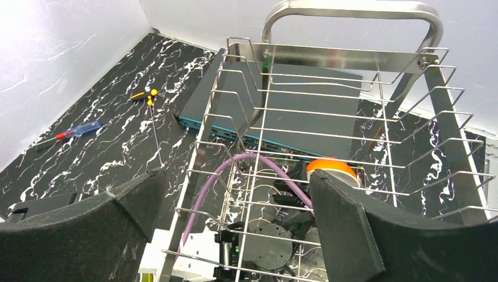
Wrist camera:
Looking at the image, is the rack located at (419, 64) situated on the gripper's left or right? Use a full sentence.
For alignment with the rack, the direction of travel is right.
Work out how far the rack is from the camera's viewpoint. Use a full sentence.
Seen from the camera, the rack lies at a depth of 295 millimetres.
